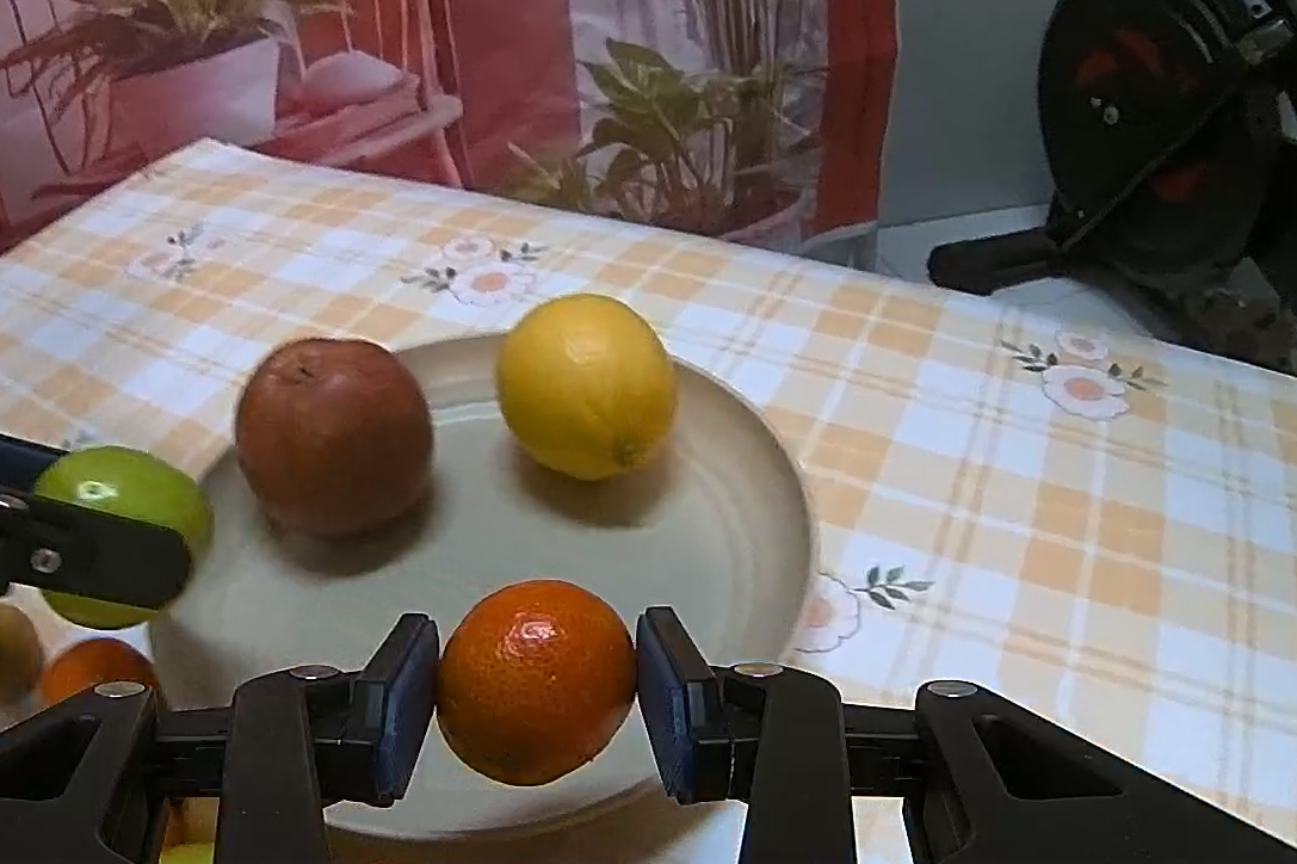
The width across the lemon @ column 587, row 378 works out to 0.054 m.
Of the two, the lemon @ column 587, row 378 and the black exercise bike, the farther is the black exercise bike.
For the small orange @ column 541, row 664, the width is 0.030 m.
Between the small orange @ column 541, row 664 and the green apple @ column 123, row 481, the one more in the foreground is the small orange.
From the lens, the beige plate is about 0.268 m away.
